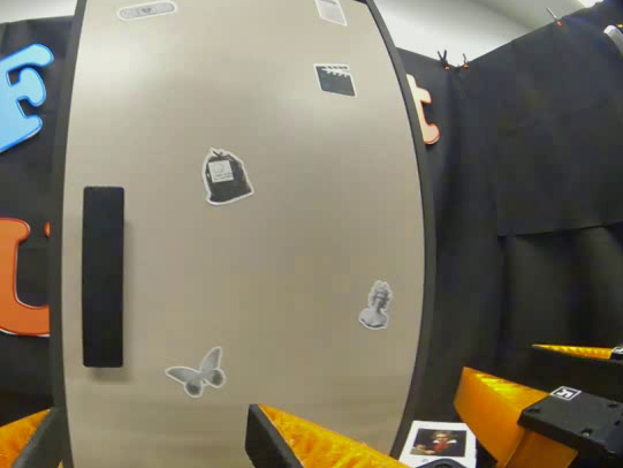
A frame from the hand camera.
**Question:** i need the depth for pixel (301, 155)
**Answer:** 35.5 centimetres

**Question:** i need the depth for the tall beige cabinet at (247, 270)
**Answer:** 31.7 centimetres

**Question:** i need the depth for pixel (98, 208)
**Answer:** 26.1 centimetres

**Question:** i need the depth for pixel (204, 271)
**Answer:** 30.0 centimetres

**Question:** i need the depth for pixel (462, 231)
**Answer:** 111.8 centimetres

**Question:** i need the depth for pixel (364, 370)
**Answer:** 36.0 centimetres

